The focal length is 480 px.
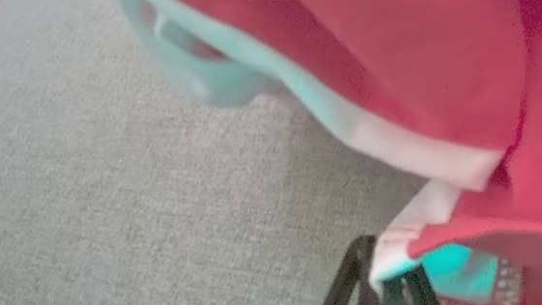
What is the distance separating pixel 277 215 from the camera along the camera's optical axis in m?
0.14

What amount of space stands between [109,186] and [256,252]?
76 mm

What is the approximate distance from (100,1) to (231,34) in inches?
9.05

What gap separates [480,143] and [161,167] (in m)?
0.12

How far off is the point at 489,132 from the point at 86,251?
0.14 m

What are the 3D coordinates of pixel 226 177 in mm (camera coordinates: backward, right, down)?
(-157, -13, 8)

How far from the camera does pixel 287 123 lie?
0.15m

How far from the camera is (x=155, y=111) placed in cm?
19.8

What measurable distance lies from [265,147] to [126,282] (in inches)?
2.37

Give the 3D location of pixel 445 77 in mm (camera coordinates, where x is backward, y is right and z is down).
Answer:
(-87, 32, -14)

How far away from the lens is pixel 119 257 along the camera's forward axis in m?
0.16

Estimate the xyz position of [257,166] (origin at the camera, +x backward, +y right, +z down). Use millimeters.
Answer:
(-151, -4, 5)

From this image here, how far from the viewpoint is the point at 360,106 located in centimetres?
9.2

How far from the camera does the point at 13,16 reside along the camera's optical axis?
36.2cm

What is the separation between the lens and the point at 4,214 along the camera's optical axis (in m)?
0.22

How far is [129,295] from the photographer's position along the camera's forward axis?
0.503 ft

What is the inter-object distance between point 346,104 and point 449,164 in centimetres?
2.4

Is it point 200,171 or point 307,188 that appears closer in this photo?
point 307,188

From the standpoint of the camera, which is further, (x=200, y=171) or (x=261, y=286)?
(x=200, y=171)

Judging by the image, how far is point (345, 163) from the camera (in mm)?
133
